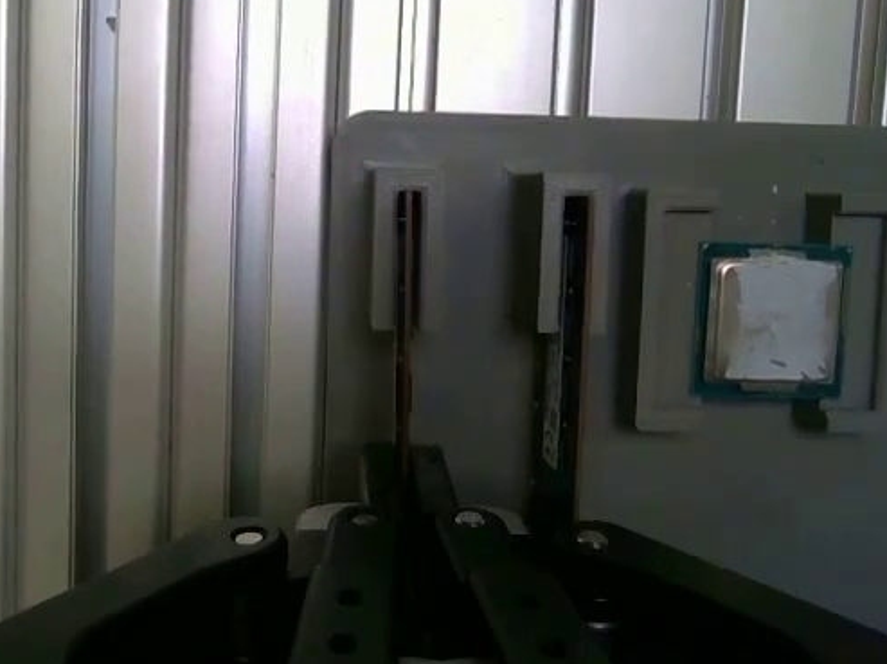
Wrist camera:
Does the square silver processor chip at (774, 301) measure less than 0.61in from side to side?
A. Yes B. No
B. No
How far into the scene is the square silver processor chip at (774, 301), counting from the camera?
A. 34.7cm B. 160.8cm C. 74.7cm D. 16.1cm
D. 16.1cm
